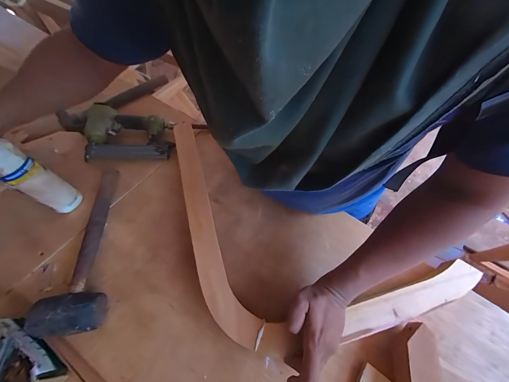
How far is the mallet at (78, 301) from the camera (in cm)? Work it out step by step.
Edges: (117, 170), (28, 334)
Physical size ≈ 37.0 cm
Apparent size = √((117 − 28)² + (334 − 170)²) = 187 px
Focal length ≈ 220 px
Depth = focal length × physical size / apparent size = 220 × 37.0 / 187 = 43.5 cm
